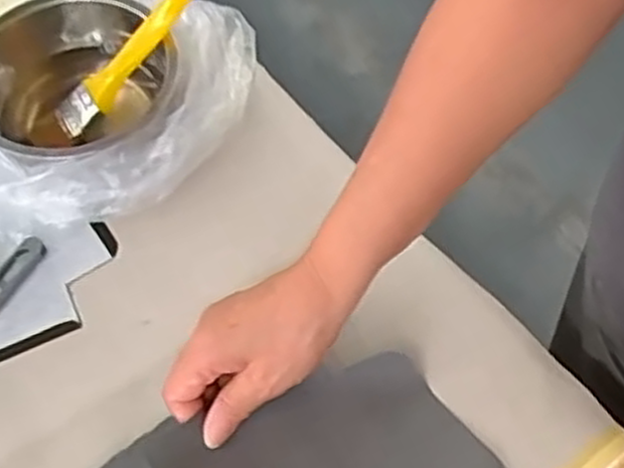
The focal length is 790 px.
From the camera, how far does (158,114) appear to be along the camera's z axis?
1.821 feet

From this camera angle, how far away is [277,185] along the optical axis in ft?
2.06

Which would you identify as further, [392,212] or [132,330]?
[132,330]

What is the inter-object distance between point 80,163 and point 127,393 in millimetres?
156

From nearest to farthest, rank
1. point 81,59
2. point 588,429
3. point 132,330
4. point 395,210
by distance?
point 395,210
point 588,429
point 132,330
point 81,59

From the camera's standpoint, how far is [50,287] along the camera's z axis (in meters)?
0.56

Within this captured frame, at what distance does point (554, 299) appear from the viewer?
1294 millimetres

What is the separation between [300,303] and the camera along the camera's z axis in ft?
1.45

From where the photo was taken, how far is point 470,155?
17.03 inches

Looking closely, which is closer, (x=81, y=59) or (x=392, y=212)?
(x=392, y=212)

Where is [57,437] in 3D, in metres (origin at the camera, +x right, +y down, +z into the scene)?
(-0.165, 0.133, 0.512)

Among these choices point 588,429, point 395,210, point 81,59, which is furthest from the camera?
point 81,59

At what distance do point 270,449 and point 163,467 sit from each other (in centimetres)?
6.4

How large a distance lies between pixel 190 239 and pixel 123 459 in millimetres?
176

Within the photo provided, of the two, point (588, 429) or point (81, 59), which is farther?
point (81, 59)

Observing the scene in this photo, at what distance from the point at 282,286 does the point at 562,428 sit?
20.3 cm

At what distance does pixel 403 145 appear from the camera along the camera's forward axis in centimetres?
42.0

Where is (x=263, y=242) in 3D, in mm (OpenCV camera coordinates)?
(-37, 7, 616)

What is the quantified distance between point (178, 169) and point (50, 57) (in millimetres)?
156

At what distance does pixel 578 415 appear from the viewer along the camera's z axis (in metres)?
0.50

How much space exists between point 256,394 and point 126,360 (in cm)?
12.3

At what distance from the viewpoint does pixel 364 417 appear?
492 millimetres

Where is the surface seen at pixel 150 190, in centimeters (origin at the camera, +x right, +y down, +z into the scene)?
(-11.1, -2.8, 56.0)
